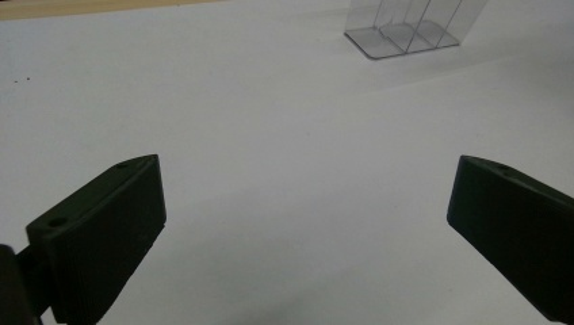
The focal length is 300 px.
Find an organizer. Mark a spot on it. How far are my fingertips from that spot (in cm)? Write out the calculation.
Where the fingertips would meet: at (313, 167), depth ≈ 11.2 cm
Organizer: at (395, 27), depth ≈ 30.3 cm
Ahead = object depth − fingertip depth = 30.3 − 11.2 = 19.1 cm
Right of the fingertips ≈ 10.3 cm
Down from the fingertips ≈ -14.2 cm
Distance = √(ahead² + right² + down²) = √(19.1² + 10.3² + (-14.2)²) = 25.9 cm
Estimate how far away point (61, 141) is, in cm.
19.8
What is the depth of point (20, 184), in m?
0.175
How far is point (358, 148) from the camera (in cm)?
22.1
